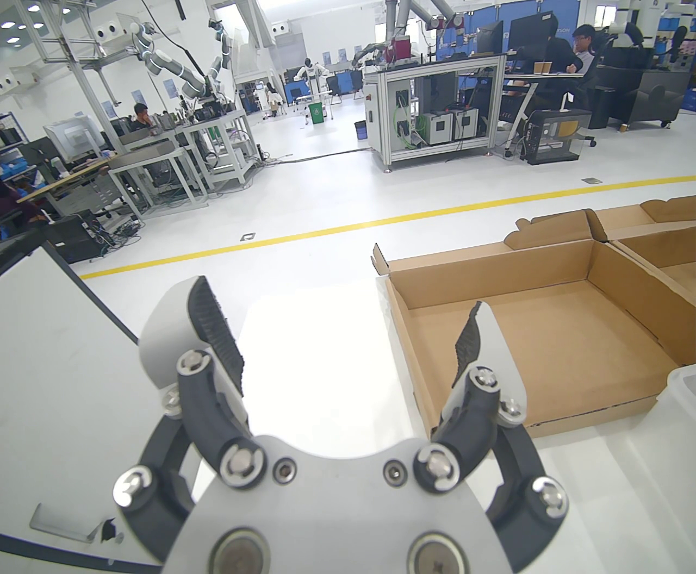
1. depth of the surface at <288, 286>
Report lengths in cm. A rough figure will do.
169 cm
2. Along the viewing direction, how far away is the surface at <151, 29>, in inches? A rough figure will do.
103 in
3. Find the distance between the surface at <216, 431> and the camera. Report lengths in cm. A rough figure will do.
7 cm
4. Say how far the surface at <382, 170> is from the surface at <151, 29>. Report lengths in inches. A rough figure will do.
121 in
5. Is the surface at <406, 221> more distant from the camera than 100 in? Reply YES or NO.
NO
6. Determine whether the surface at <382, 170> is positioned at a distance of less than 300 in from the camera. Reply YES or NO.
YES
